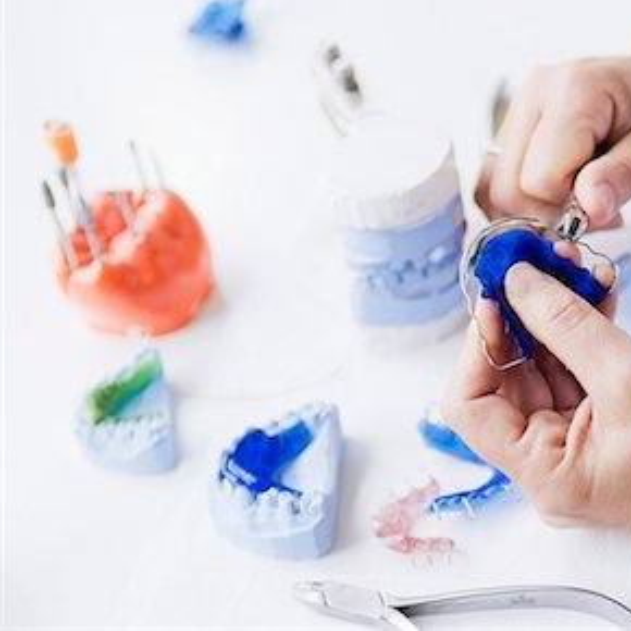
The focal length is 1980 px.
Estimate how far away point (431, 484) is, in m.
0.716
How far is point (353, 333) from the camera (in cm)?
77.5
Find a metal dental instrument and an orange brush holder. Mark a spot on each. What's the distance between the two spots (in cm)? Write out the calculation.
Metal dental instrument: pixel (70, 179), depth ≈ 82.4 cm
Orange brush holder: pixel (140, 264), depth ≈ 76.7 cm
Difference across the image ≈ 5.3 cm
Depth difference = 82.4 - 76.7 = 5.7 cm
Total distance = √(difference across the image² + depth difference²) = √(5.3² + 5.7²) = 7.8 cm
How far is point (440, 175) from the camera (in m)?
0.730
